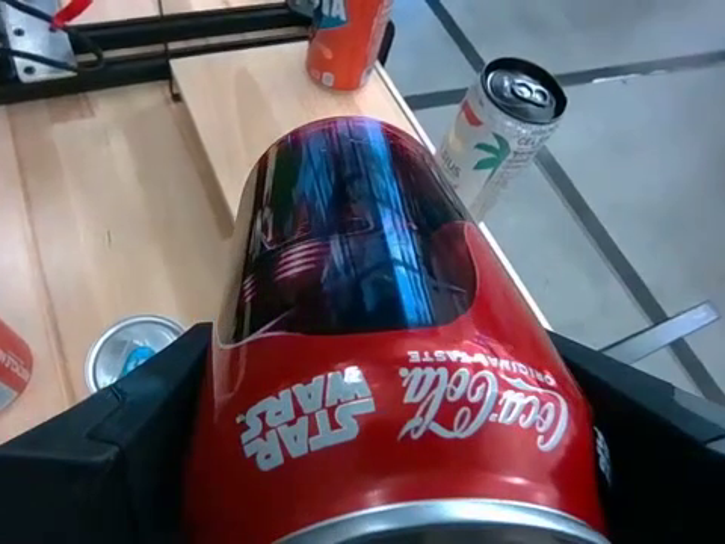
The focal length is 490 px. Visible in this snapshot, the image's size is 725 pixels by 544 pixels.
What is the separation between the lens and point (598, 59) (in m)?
2.21

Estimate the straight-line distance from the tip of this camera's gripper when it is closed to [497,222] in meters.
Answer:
1.59

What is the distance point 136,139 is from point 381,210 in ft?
1.45

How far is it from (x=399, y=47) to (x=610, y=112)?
91.0 cm

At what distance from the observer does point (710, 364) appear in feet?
5.05

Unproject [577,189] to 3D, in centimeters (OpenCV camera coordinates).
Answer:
(76.8, -29.5, 178.6)

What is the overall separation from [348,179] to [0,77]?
49.0 cm

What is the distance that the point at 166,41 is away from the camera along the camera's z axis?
1.673 ft

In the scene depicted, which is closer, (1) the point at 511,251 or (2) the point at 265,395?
(2) the point at 265,395

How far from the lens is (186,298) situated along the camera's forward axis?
39.3 cm

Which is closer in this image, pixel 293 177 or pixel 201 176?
pixel 293 177

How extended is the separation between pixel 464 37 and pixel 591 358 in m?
2.27

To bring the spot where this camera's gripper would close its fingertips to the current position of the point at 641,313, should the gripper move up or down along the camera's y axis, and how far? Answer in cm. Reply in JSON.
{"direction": "down", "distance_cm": 11.3}

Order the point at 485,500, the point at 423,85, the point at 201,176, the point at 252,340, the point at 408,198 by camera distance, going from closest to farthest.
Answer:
the point at 485,500, the point at 252,340, the point at 408,198, the point at 201,176, the point at 423,85

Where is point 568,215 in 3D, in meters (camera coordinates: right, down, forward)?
(0.707, -0.195, 1.717)

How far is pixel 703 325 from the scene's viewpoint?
0.27 metres

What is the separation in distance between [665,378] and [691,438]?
66.20 inches

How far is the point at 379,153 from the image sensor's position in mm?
108

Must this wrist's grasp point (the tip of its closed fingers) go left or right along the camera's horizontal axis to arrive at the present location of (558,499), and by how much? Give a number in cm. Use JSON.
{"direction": "right", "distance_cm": 1.6}

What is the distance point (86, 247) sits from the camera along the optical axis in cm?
39.4

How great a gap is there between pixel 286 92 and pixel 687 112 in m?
2.31

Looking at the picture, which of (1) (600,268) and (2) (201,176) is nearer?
(2) (201,176)

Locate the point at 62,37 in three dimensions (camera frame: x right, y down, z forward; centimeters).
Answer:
(-29.2, -22.9, 46.0)

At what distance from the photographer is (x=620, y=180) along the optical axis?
1860 millimetres

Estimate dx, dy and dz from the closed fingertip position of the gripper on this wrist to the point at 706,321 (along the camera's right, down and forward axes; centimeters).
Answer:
(17.7, 0.9, 15.8)

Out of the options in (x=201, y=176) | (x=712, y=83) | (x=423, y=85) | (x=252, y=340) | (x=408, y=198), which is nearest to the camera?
(x=252, y=340)

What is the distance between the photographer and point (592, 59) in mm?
2202
